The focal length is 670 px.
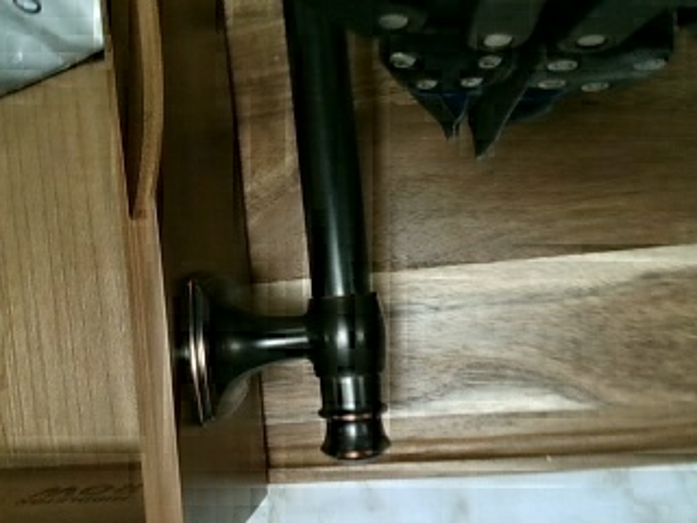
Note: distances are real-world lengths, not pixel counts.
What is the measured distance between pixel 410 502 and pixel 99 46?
237 millimetres

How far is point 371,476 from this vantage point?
0.975 ft

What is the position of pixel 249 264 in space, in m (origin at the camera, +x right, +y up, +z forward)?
(-0.045, -0.001, 0.303)

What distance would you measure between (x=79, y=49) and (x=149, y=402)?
0.512ft

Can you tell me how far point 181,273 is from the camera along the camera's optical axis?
0.224 meters

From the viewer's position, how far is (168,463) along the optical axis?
0.677 feet

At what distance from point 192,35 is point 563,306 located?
18.6 centimetres

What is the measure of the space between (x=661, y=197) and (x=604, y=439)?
0.102m

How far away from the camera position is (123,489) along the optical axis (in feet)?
0.838

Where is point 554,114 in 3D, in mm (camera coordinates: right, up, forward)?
(87, 62, 285)

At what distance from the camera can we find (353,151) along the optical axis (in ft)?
0.776

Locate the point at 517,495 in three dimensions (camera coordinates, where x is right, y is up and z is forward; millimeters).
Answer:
(74, -103, 299)

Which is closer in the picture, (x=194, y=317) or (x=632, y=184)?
(x=194, y=317)

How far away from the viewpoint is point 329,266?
0.752ft

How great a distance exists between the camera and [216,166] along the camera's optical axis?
0.896ft

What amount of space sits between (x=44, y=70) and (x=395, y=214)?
16.6 cm

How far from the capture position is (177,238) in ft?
0.731

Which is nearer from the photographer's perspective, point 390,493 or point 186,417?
point 186,417

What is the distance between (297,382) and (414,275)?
0.071 metres

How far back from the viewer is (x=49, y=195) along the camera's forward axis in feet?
0.990
